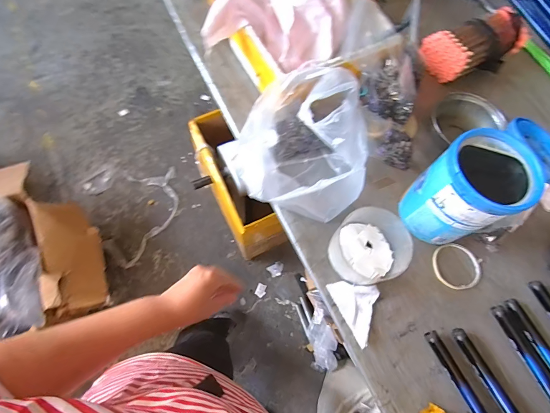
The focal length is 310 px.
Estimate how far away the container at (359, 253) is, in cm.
51.1
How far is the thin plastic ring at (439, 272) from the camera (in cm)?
55.1
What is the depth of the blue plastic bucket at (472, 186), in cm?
50.7
